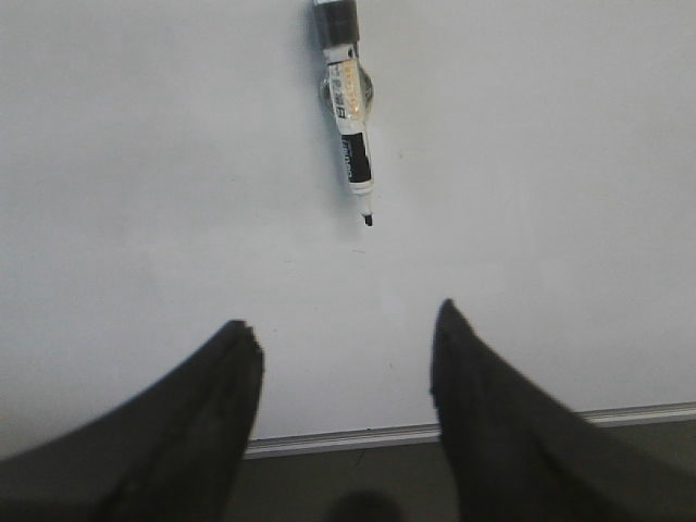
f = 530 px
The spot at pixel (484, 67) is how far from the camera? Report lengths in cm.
Around 30.9 cm

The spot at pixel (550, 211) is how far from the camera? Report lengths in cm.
Around 34.9 cm

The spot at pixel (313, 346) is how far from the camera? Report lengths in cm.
Around 38.4 cm

